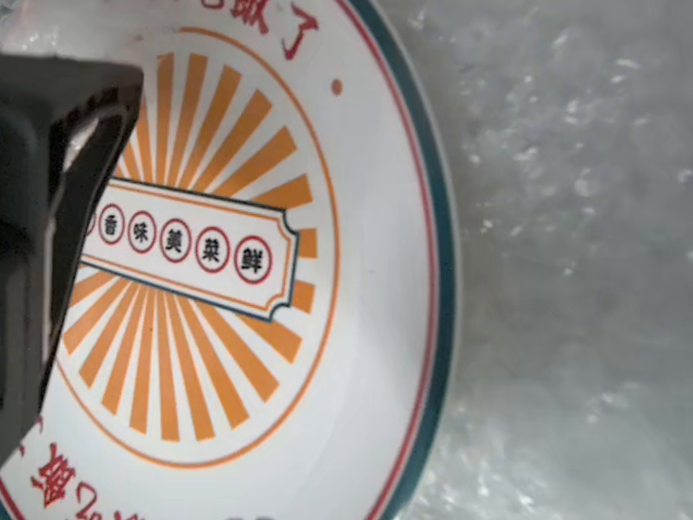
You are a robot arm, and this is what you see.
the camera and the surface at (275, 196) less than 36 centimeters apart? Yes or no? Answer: yes
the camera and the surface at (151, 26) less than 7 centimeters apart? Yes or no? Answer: no
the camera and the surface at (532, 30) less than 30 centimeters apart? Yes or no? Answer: yes
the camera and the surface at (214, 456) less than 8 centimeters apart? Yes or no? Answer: no
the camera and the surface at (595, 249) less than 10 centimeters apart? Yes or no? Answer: no
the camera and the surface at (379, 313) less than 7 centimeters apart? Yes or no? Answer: no
